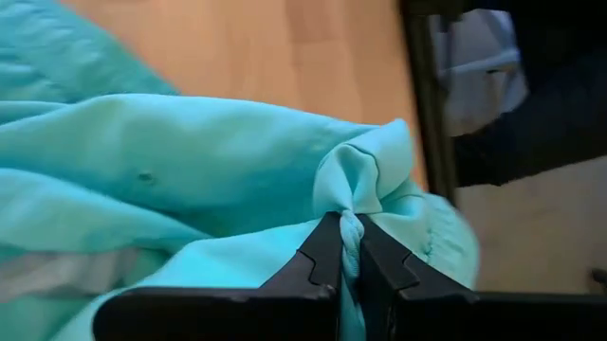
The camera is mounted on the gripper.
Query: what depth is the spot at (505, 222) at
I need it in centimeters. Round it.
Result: 106 cm
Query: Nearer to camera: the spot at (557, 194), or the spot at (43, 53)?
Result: The spot at (43, 53)
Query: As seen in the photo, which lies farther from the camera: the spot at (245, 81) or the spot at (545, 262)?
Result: The spot at (545, 262)
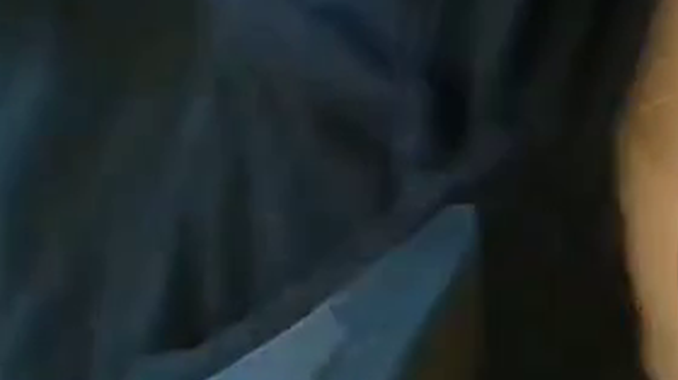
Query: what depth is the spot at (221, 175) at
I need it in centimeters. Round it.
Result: 19 cm
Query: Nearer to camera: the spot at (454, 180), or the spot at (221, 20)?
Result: The spot at (454, 180)
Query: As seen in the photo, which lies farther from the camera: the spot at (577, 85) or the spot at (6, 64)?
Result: The spot at (6, 64)
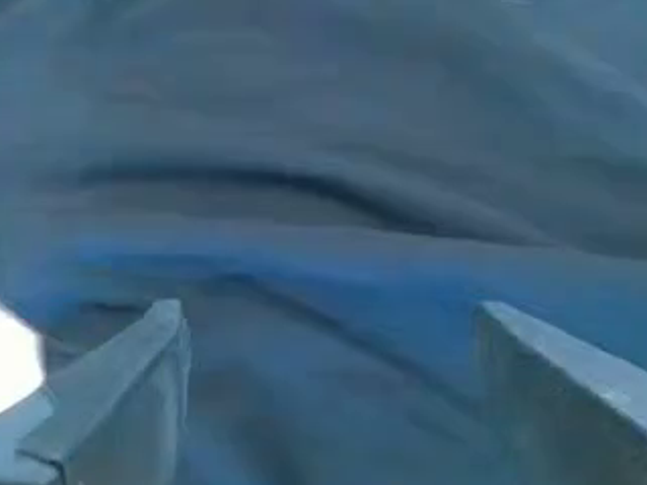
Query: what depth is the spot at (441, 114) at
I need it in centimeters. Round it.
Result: 25 cm
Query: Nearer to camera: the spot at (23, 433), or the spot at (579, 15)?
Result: The spot at (23, 433)
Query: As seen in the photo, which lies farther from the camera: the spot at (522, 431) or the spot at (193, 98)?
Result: The spot at (193, 98)
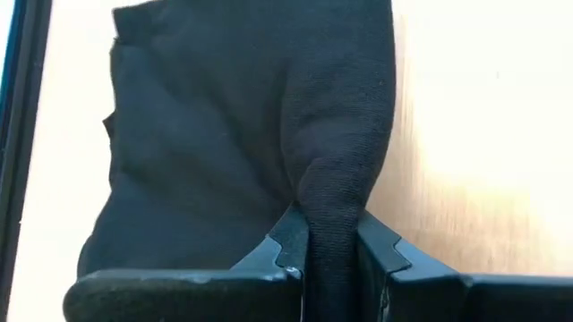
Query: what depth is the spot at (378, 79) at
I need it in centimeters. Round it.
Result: 10 cm
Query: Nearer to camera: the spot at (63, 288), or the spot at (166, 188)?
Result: The spot at (166, 188)
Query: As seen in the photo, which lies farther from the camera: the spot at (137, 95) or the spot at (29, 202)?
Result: The spot at (29, 202)
